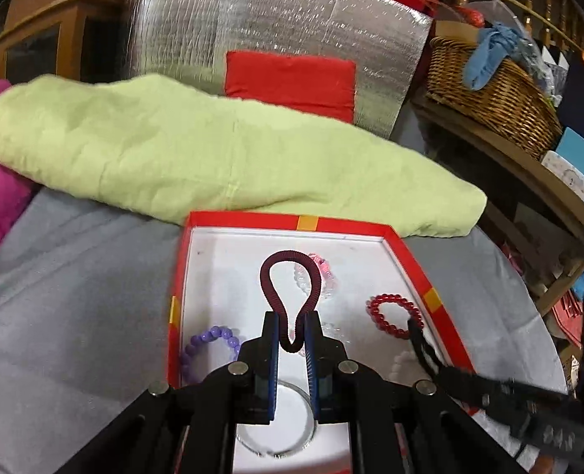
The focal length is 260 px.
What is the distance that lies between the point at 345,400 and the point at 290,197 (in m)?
0.269

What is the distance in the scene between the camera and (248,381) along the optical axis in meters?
0.072

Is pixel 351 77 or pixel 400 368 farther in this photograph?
pixel 351 77

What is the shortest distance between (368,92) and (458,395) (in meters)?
0.910

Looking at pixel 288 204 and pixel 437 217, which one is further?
pixel 437 217

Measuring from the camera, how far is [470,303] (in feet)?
1.000

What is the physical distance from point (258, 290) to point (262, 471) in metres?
0.163

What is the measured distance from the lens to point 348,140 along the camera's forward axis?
0.396m

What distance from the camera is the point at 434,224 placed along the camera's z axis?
37.9 centimetres

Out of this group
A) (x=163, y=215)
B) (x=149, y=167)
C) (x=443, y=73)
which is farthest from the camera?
(x=443, y=73)

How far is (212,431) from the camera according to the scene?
49mm

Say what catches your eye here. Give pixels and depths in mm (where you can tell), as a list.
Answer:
- purple bead bracelet (208,337)
- red tray (417,267): 285 mm
- red bead bracelet (392,313)
- red cushion (288,76): 663 mm
- wicker basket (492,93)
- light green rolled blanket (205,151): 270 mm

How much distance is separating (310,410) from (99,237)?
285mm

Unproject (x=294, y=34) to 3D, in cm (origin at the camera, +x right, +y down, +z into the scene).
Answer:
(1.1, -65.2, 62.8)

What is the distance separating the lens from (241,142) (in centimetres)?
30.0

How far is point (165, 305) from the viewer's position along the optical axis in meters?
0.207

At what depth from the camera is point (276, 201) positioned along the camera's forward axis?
0.312 meters

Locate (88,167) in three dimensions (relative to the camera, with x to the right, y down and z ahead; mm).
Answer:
(-218, -79, 205)
